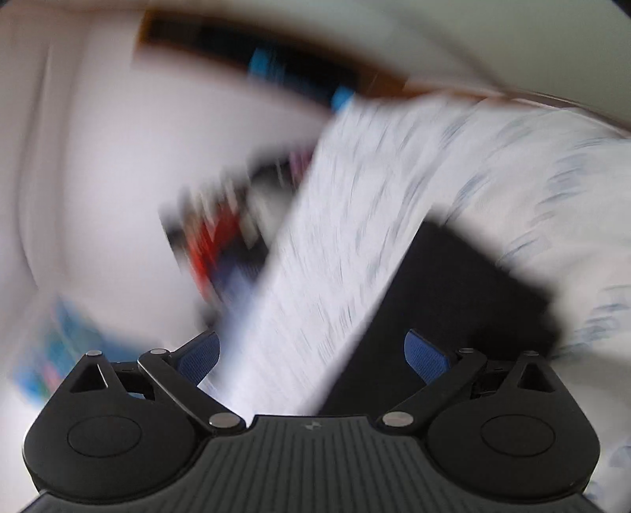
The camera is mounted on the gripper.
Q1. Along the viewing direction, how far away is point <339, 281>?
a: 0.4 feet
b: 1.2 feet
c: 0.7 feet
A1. b

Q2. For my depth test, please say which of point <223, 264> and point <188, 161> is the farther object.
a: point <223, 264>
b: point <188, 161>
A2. b

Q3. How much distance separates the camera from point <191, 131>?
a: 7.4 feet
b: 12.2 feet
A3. a

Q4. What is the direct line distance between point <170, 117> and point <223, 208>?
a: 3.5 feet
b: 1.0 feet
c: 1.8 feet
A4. a

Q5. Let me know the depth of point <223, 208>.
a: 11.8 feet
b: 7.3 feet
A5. b

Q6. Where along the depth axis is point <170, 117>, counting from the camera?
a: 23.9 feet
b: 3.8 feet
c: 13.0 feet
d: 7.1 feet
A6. d

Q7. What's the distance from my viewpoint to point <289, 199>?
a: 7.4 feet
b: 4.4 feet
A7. a

